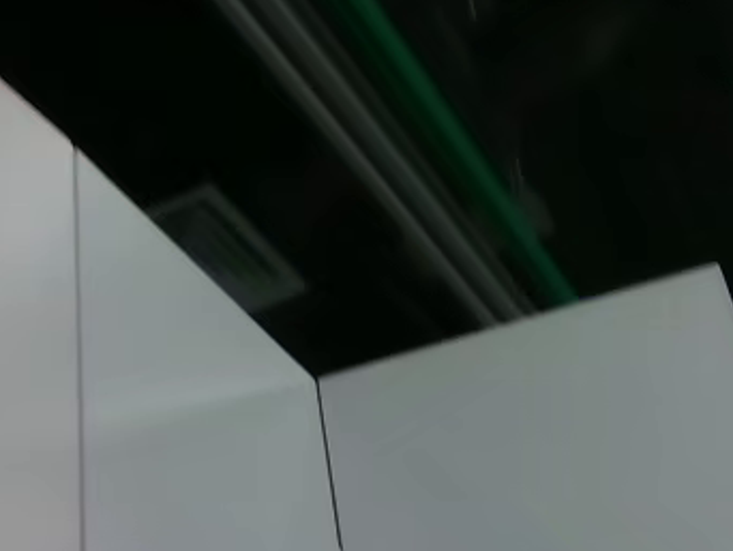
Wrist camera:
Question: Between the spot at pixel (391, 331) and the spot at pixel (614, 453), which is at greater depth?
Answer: The more distant is the spot at pixel (391, 331).

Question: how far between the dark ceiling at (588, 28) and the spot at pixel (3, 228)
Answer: About 7.7 feet apart.

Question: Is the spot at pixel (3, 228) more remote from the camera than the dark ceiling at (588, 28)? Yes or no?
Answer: No.

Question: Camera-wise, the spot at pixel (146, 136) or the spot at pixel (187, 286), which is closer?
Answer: Going with the spot at pixel (187, 286).

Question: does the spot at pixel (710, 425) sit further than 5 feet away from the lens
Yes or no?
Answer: No.

